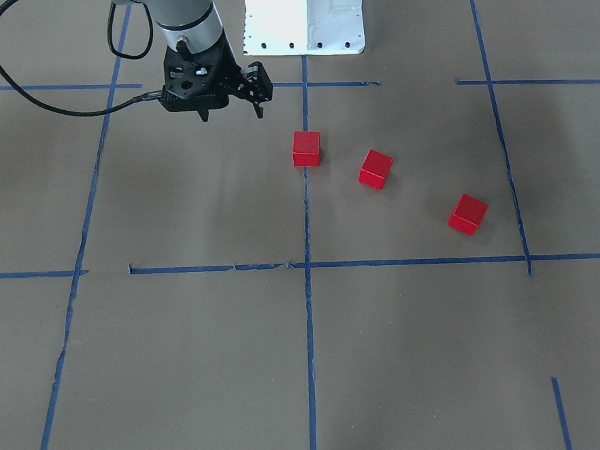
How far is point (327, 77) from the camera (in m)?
1.005
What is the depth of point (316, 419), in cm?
73.2
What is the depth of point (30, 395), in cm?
72.6
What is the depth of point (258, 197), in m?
0.884
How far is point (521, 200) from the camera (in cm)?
90.9
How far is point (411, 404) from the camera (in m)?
0.749
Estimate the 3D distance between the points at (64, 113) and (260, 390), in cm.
66.7
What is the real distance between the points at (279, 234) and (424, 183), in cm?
29.9
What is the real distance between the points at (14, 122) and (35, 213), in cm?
21.6
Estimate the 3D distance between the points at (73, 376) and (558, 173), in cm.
93.9
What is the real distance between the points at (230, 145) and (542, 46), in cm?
73.3
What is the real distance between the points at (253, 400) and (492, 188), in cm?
58.0
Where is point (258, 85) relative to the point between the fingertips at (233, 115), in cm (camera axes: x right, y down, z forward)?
5.5, -2.8, -8.1
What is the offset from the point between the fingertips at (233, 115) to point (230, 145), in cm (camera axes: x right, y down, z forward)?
-4.3, 2.6, 15.9
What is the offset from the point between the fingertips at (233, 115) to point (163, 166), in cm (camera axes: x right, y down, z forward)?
-16.5, 7.2, 13.4
